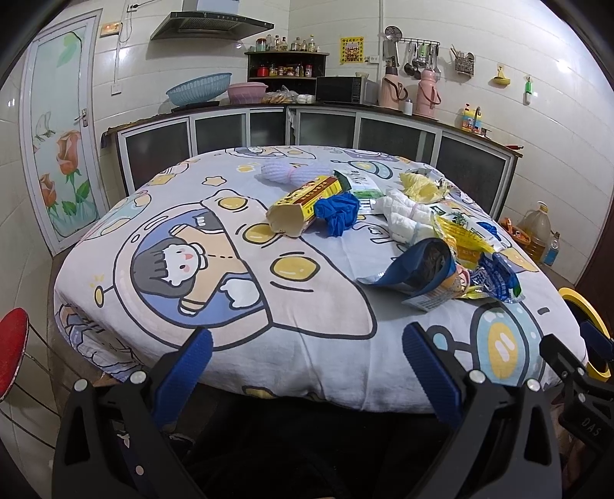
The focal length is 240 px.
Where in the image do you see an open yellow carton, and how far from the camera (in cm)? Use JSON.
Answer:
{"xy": [303, 205], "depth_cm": 25.8}

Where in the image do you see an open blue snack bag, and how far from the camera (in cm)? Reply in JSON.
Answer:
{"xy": [426, 269], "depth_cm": 16.1}

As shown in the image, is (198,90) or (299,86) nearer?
(198,90)

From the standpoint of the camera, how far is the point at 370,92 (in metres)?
1.529

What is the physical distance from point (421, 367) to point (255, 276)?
0.564ft

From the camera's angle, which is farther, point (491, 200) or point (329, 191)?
point (491, 200)

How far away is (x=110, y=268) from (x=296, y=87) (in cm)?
263.1

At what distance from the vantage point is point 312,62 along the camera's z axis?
1.817 meters

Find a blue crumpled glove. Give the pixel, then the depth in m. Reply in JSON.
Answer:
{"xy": [338, 213], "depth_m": 0.281}

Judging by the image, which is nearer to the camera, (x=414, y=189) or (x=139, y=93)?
(x=414, y=189)

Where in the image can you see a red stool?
(12,346)

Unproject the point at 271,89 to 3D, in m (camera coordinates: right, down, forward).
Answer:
(-0.377, -1.818, 1.993)

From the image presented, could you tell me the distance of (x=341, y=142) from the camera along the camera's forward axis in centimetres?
160.9

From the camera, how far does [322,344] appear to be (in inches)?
6.63

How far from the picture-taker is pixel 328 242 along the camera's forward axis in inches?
10.83

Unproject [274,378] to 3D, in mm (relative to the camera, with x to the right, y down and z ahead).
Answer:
(-25, 89, 163)

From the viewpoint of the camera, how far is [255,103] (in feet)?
5.341

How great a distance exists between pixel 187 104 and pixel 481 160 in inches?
78.96

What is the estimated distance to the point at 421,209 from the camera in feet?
0.990

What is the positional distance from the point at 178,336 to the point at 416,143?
155.9cm

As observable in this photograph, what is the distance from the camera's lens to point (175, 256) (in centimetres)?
23.9
